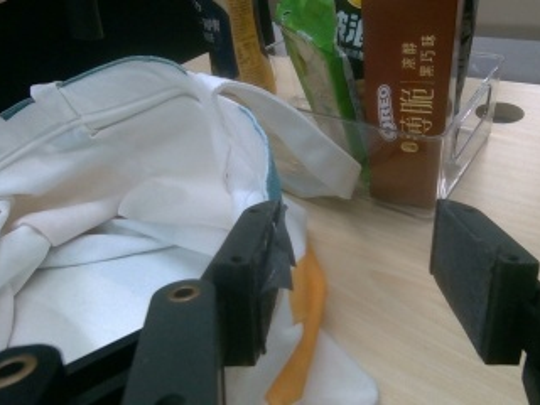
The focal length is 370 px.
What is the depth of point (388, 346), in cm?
21.7
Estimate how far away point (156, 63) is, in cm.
22.1
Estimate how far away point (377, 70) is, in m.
0.232
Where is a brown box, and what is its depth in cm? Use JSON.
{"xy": [410, 29], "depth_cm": 20.9}
